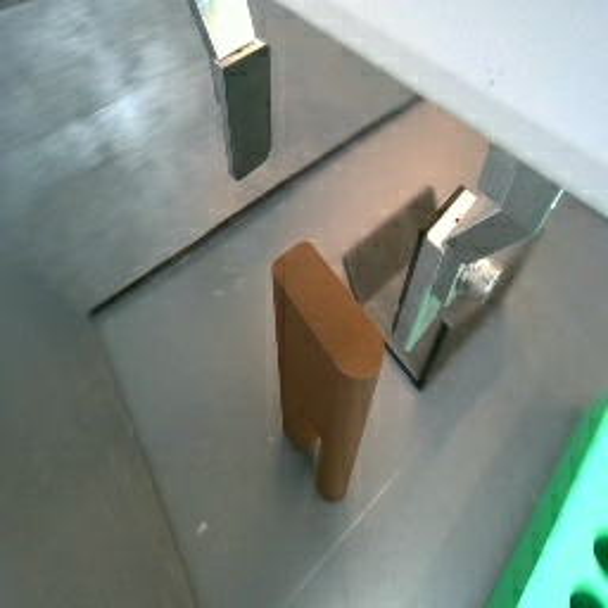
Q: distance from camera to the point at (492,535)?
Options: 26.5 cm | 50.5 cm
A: 26.5 cm
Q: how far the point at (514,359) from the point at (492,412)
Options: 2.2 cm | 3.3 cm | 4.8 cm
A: 4.8 cm
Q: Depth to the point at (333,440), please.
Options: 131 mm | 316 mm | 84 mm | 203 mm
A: 203 mm
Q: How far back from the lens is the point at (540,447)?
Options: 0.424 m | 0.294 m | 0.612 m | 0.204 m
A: 0.294 m
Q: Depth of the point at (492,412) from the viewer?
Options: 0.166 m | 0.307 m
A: 0.307 m
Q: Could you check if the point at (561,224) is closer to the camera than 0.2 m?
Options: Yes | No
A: No
